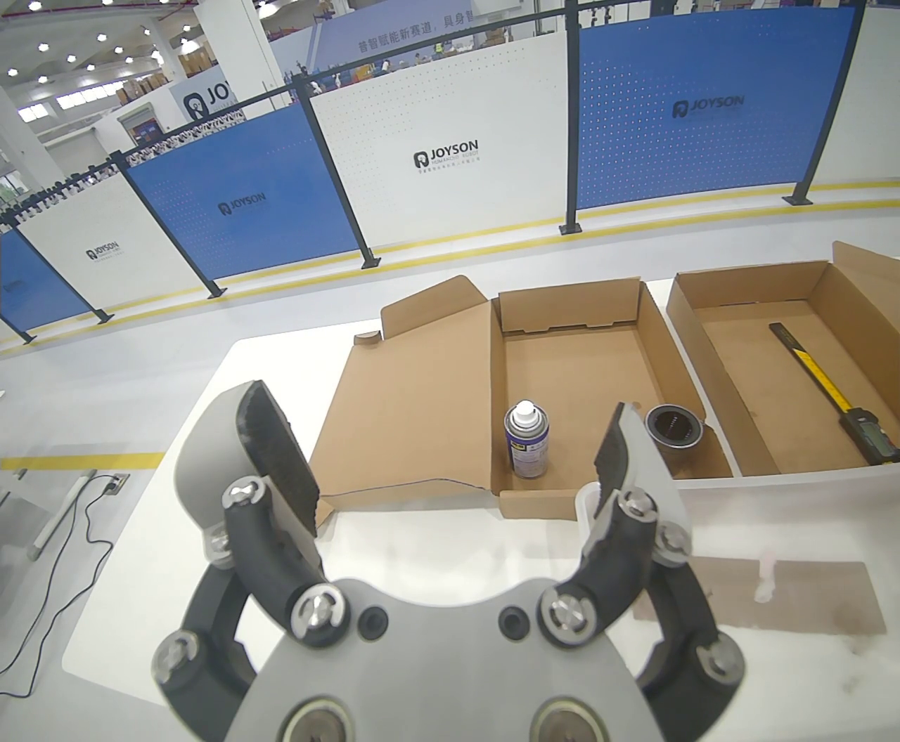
### Estimate the distance between the camera and the black sleeve seen at (x=673, y=428).
about 13.1 in

### Does the spray can seen at (x=527, y=440) have a width larger than 1 in? Yes or no?
yes

### How far from the camera would you say the spray can seen at (x=527, y=440) is?
about 12.8 in

